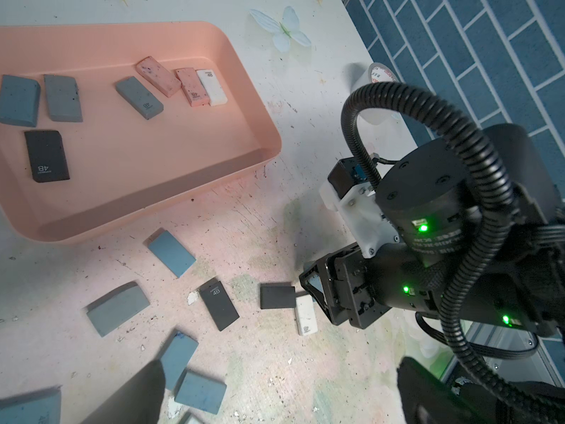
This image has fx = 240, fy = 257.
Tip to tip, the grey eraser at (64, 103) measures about 5cm.
